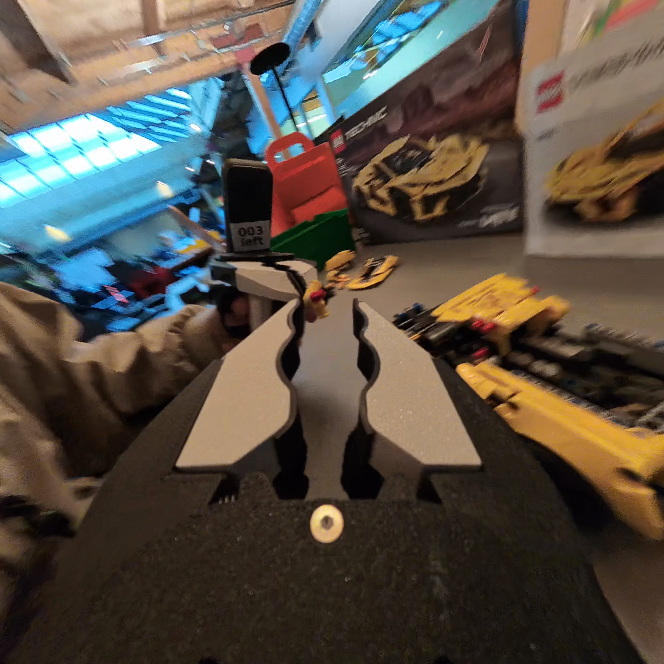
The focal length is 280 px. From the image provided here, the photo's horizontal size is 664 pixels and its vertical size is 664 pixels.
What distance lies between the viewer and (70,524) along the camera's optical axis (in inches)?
8.77

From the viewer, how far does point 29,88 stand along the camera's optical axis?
3.43m

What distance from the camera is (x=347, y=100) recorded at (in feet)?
16.27

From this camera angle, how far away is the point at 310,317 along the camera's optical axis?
0.566 feet

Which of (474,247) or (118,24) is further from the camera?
(118,24)

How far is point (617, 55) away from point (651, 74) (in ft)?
0.10

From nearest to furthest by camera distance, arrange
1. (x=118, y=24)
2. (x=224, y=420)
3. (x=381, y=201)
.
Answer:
1. (x=224, y=420)
2. (x=381, y=201)
3. (x=118, y=24)

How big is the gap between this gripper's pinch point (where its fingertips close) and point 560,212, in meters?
0.33

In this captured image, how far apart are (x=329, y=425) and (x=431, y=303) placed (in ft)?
0.69

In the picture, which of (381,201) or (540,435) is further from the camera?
(381,201)

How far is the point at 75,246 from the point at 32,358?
21.288 feet

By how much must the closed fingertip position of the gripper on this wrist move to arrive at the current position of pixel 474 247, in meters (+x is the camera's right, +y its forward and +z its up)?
(0.233, 0.301, 0.123)

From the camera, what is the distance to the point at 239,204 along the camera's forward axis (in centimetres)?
26.1

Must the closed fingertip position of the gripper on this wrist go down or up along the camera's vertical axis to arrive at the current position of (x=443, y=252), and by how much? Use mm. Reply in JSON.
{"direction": "up", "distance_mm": 125}

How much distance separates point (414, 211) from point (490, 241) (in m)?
0.17

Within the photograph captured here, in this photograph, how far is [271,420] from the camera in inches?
2.88

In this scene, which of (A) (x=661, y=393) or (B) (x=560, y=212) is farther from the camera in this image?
(B) (x=560, y=212)

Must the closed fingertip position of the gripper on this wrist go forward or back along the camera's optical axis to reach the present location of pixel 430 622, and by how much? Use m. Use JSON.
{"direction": "back", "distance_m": 0.113}

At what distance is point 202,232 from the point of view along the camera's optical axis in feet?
3.48

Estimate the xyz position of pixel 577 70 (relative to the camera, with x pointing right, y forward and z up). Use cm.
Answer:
(22.3, 25.3, 23.8)

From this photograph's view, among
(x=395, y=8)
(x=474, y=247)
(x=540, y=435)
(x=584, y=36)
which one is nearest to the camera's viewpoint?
(x=540, y=435)

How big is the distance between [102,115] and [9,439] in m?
6.67

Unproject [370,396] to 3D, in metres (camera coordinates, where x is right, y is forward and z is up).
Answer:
(0.011, 0.080, -0.019)

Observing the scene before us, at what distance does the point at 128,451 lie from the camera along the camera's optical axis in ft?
0.22

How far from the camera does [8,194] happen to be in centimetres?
445.7

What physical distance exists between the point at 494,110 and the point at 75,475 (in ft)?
2.36

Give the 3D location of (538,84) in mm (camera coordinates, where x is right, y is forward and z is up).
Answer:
(207, 279, 247)
